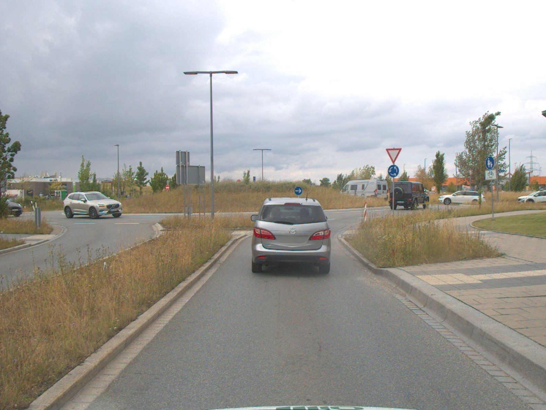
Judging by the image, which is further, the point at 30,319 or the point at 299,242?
the point at 299,242

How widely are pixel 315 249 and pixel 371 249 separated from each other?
149 inches

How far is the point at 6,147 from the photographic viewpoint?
105 feet

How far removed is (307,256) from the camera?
11347 millimetres

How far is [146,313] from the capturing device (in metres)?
7.17

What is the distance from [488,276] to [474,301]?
2347mm

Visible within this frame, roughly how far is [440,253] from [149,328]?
7961 mm

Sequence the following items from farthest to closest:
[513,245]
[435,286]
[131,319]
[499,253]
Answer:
1. [513,245]
2. [499,253]
3. [435,286]
4. [131,319]

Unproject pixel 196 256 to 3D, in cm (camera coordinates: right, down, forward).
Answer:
(-176, 112, 1275)

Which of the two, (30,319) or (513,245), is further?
(513,245)

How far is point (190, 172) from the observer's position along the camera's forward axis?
27.5 metres

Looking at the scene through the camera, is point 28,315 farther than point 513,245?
No

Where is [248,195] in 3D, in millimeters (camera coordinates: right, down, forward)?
(-1823, -645, 41740)

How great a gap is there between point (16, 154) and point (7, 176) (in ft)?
4.34

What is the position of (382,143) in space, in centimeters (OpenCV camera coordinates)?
(535, -287, 2681)

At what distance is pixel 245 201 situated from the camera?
40382mm

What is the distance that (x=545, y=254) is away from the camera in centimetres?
1221

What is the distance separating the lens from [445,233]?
43.4 feet

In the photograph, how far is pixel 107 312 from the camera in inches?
265

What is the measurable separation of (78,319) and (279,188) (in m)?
39.0

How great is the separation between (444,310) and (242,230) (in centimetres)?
1740

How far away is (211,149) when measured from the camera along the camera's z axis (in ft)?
86.5

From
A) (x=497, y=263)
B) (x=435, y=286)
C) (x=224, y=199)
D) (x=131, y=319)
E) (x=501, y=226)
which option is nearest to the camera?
(x=131, y=319)
